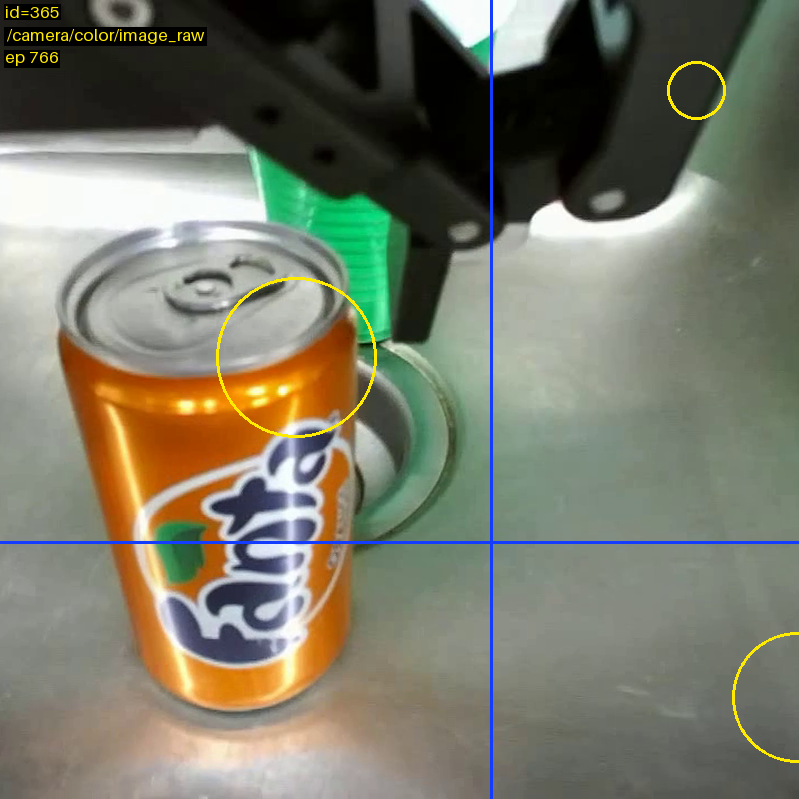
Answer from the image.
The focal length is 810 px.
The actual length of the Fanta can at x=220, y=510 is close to 11.4 cm.
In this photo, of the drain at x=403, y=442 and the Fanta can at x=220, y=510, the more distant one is the drain.
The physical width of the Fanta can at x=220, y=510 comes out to 5.2 cm.
